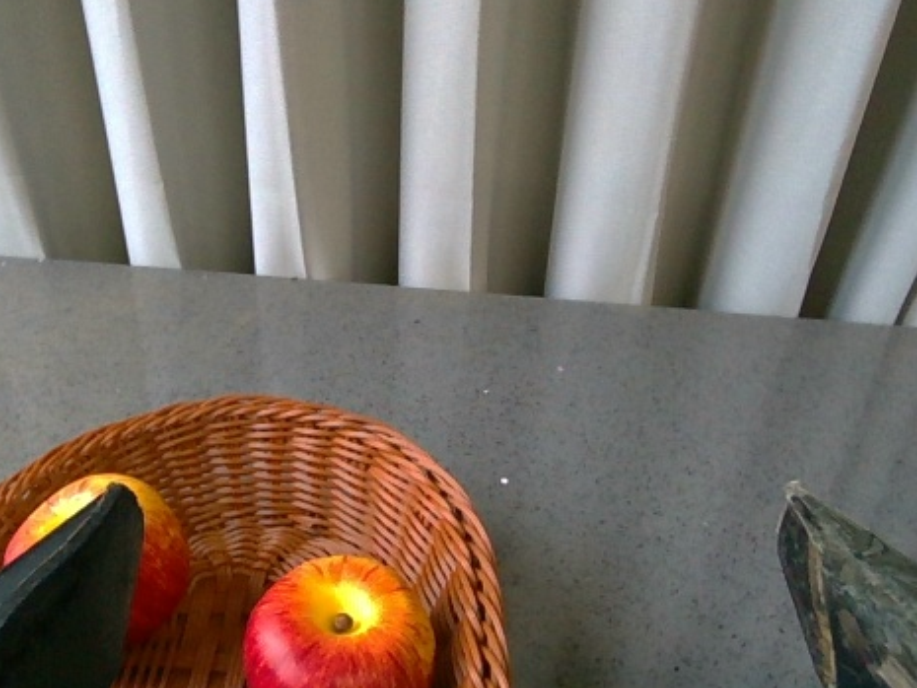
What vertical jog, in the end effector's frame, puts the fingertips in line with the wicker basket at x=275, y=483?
20.3 cm down
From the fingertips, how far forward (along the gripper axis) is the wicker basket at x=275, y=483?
25.0 cm
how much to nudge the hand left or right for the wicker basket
6.5 cm left
